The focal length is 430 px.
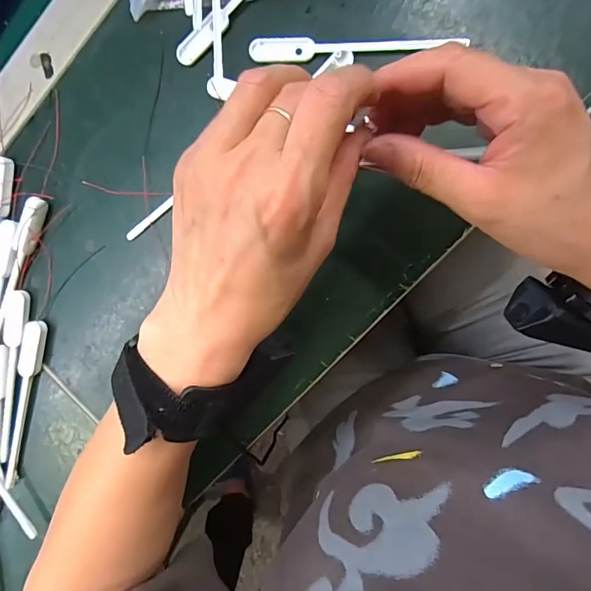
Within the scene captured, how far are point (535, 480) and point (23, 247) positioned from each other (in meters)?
0.376

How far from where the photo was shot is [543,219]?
0.190 metres

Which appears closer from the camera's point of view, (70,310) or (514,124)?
(514,124)

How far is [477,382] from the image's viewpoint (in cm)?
34.0

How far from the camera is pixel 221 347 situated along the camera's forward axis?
201mm

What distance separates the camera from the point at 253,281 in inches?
7.18

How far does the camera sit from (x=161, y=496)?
0.786ft

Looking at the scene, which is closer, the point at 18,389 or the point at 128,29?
the point at 128,29

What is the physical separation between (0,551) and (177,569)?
0.675ft

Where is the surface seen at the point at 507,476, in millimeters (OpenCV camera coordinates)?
(111, 95, 226)

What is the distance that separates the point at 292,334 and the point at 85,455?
0.502 ft

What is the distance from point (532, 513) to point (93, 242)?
334mm

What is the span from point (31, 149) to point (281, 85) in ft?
0.831

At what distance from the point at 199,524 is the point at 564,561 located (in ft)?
3.264

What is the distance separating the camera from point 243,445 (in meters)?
0.333

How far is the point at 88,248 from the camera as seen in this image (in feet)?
1.103

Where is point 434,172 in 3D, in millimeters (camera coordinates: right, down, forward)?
(65, -58, 201)

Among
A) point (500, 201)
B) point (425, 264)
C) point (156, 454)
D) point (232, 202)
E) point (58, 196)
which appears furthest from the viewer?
point (58, 196)

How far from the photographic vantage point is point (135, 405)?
20.7 cm

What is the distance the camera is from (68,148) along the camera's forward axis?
0.333 m

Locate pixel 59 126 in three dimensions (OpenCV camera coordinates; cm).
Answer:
(-18.2, -13.0, 33.1)

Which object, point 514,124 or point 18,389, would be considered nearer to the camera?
point 514,124

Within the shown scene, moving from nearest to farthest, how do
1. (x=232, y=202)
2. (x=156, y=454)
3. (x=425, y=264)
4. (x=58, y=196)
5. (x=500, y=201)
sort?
(x=232, y=202)
(x=500, y=201)
(x=156, y=454)
(x=425, y=264)
(x=58, y=196)
